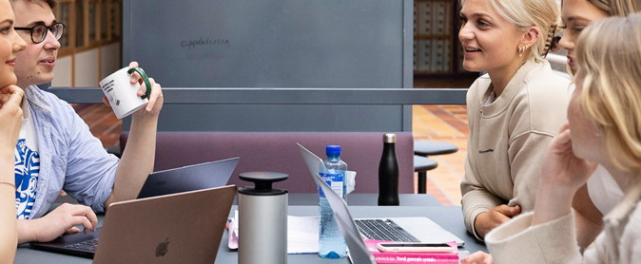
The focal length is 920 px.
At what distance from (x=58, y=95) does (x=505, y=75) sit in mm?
1488

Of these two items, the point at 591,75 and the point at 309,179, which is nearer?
the point at 591,75

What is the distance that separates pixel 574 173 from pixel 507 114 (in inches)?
26.5

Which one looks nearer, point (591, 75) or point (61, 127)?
point (591, 75)

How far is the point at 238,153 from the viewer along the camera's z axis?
123 inches

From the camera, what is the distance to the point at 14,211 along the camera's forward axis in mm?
1474

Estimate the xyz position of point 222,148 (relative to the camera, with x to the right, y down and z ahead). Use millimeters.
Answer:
(-336, 57, 3117)

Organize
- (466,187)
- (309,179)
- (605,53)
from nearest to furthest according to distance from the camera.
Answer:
(605,53) → (466,187) → (309,179)

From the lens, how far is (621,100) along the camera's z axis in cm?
106

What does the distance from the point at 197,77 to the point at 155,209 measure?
10.4 ft

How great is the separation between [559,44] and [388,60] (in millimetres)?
2409

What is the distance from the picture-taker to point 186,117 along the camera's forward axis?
14.8 ft

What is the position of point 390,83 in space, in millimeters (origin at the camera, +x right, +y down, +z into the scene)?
(335, -236, 4442)

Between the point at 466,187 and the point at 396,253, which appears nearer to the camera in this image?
the point at 396,253

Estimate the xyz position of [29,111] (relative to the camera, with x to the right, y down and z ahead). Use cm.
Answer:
(-70, -5, 216)

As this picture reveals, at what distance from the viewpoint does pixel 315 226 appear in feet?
6.73

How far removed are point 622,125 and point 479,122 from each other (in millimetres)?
1115

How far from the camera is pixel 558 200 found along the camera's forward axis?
4.39 feet

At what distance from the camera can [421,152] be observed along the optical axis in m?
4.43

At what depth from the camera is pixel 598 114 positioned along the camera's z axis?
109 centimetres

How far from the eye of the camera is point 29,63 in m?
2.17

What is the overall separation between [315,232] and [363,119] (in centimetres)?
253

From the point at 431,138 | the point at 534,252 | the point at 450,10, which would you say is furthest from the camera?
the point at 450,10
